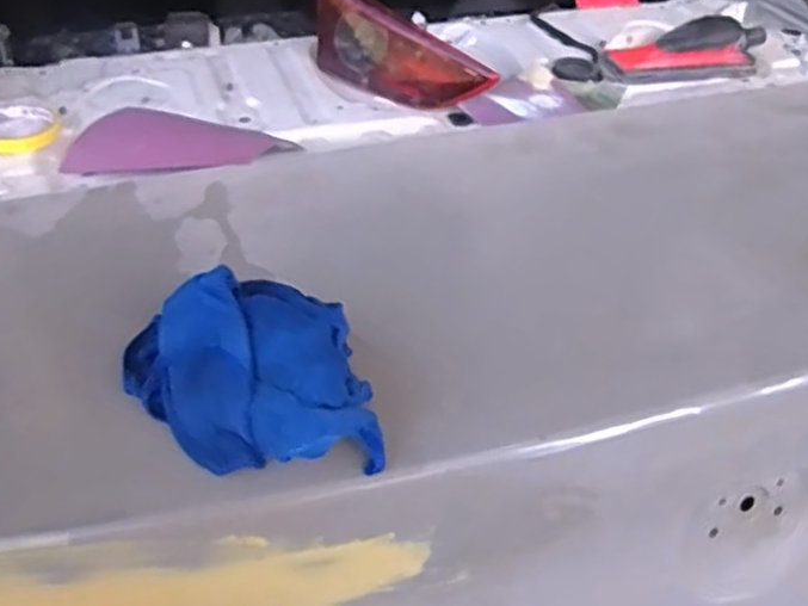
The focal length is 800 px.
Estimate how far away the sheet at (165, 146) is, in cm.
84.5
